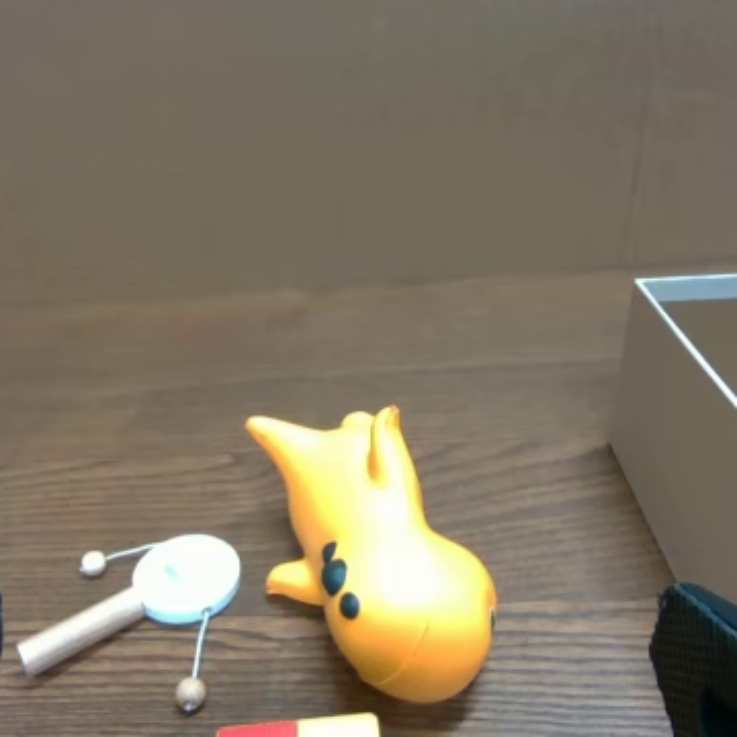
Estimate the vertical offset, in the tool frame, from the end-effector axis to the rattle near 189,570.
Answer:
14.9 centimetres down
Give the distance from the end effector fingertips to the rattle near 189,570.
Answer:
Around 23.5 centimetres
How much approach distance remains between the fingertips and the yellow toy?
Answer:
Around 10.8 centimetres
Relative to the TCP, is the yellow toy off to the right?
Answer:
Yes
